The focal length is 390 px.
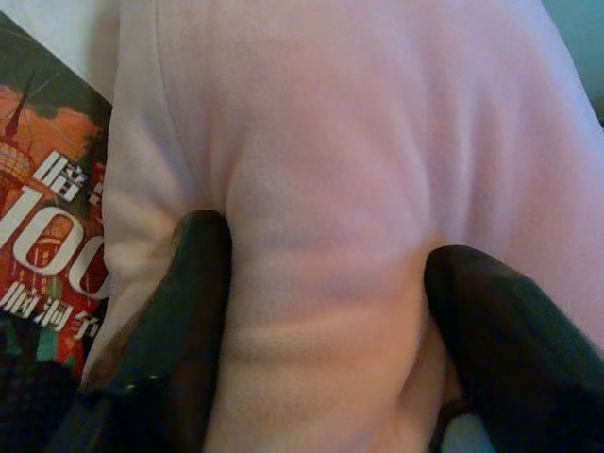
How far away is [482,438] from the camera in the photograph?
76 millimetres

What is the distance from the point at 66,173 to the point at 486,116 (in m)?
0.12

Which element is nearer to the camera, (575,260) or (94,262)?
(575,260)

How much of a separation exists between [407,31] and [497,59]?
0.085 feet

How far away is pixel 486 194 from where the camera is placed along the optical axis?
96mm

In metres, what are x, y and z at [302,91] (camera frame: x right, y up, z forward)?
(-0.001, 0.028, 0.079)

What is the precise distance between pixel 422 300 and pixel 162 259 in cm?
6.4

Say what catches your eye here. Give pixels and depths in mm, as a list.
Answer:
- red cover [46,235]: 118 mm

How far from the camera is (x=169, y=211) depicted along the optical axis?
100mm

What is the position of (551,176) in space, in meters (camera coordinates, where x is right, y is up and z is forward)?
(0.061, 0.013, 0.097)

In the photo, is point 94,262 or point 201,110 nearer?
point 201,110

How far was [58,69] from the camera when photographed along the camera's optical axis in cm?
12.9

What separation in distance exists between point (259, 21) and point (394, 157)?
0.133 ft

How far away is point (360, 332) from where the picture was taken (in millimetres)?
75

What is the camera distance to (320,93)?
8.0cm

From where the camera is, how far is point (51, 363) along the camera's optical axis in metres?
0.11

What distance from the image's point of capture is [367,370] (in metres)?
0.07

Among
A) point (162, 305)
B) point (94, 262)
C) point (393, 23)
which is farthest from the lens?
point (94, 262)
